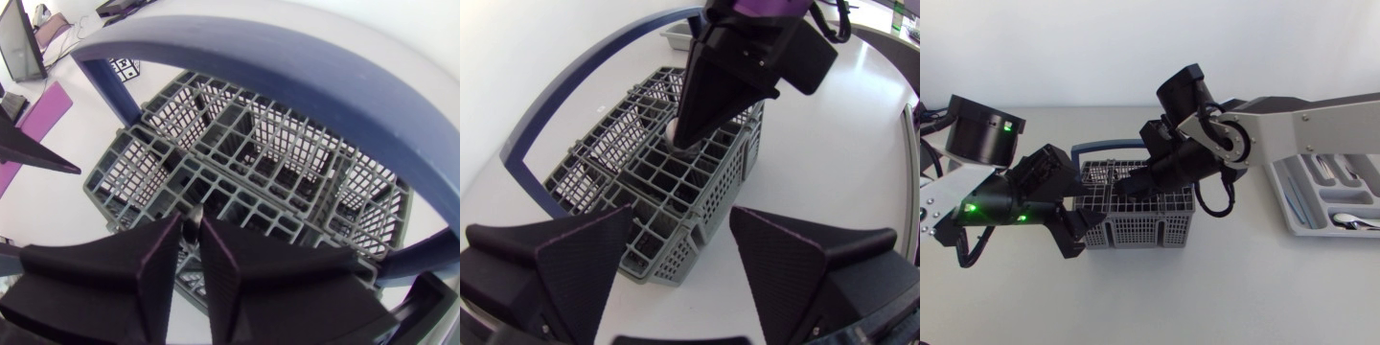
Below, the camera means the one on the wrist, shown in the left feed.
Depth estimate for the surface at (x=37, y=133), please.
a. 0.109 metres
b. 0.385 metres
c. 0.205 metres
b.
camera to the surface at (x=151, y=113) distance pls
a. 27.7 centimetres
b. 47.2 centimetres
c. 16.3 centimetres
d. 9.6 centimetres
c.
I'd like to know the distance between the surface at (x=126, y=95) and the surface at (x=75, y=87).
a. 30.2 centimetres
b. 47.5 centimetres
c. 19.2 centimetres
b.
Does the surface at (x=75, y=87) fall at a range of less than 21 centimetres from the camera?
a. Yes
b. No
b.
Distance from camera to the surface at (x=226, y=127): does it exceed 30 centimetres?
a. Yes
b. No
b.
